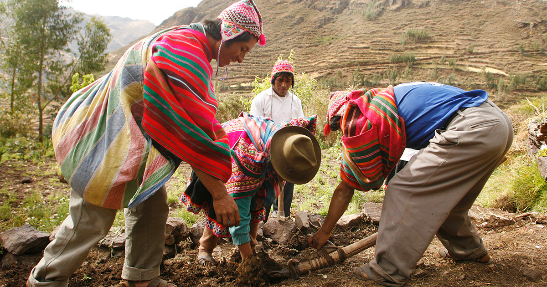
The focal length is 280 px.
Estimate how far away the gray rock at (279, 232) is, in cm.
293.0
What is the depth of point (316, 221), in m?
3.176
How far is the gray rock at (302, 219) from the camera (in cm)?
307.8
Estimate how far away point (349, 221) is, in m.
3.221
